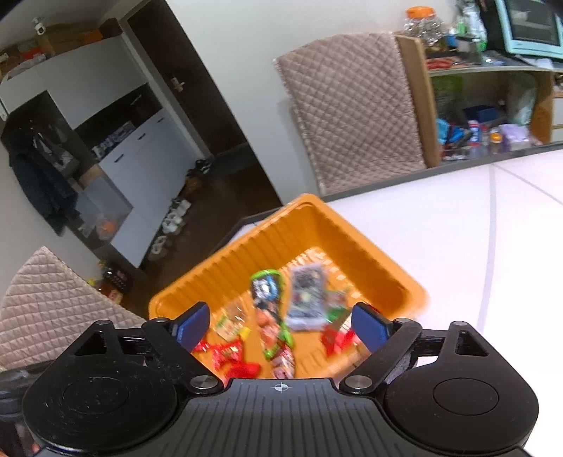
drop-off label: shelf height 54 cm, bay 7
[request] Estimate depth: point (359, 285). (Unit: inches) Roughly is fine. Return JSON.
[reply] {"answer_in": 11}
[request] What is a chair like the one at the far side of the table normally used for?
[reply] It is normally used for sitting on.
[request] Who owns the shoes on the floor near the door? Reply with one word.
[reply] Unknown
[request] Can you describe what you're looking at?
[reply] An orange container holding small wrapped packets sits on a white table in front of your black gripper, with quilted covered chairs, a shelf and a dark door behind it.
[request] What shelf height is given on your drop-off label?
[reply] 54 cm
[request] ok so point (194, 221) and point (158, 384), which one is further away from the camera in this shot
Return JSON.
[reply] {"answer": "point (194, 221)"}
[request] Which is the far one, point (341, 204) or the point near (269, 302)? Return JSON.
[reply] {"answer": "point (341, 204)"}
